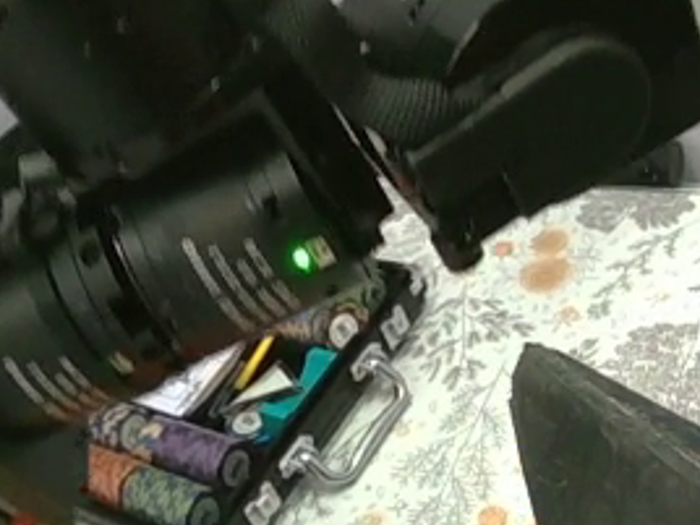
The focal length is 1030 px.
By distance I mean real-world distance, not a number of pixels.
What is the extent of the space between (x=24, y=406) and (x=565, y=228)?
666mm

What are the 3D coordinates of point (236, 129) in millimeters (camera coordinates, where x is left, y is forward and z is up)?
(25, 225, 30)

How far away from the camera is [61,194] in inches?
9.78

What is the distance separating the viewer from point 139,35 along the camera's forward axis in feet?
0.660

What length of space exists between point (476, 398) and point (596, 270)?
148 millimetres

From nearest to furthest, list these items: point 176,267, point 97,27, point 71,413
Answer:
point 97,27, point 176,267, point 71,413

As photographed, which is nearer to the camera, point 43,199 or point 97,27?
point 97,27

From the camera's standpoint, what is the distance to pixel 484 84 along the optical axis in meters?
0.223

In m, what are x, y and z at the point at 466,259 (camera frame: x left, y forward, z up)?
(-0.026, 0.238, 0.001)

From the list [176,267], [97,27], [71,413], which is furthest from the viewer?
[71,413]

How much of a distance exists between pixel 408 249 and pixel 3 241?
67.5cm

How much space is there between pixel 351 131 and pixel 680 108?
7.6 cm

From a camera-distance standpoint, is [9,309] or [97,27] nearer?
[97,27]

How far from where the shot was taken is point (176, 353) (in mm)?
251

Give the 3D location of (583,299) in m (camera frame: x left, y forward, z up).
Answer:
(-0.172, 0.791, -0.027)

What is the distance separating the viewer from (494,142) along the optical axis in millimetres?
222

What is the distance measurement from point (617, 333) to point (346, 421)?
0.668 ft

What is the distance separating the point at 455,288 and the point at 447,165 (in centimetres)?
63.1

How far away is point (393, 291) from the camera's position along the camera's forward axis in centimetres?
81.0

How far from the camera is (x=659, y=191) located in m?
0.863

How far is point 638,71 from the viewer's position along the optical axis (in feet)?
0.735

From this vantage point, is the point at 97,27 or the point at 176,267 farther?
the point at 176,267

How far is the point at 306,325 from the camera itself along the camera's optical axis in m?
0.807
